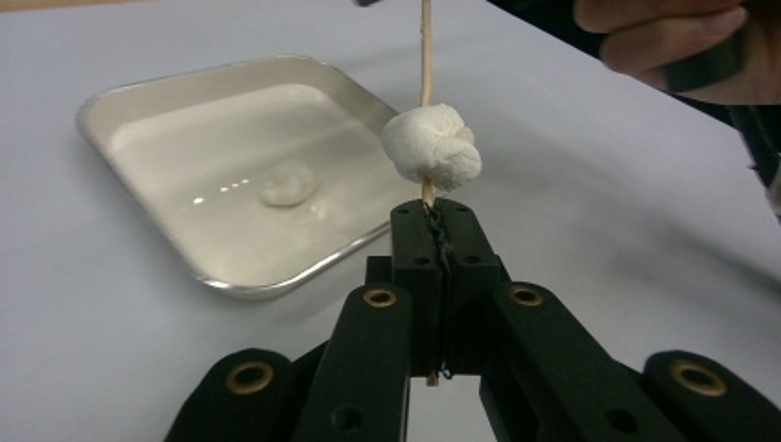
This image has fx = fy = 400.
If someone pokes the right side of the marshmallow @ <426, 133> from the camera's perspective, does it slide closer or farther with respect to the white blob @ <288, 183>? closer
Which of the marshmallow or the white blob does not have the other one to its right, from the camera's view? the marshmallow
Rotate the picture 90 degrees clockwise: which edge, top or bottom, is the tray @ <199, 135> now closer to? top
